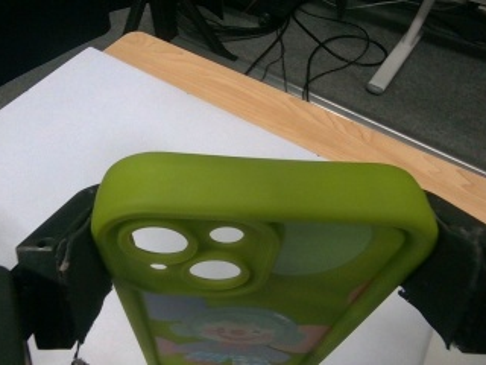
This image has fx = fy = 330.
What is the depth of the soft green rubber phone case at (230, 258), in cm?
7.5
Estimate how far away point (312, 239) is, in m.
0.07
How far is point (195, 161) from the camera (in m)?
0.07
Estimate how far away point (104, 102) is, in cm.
45.8
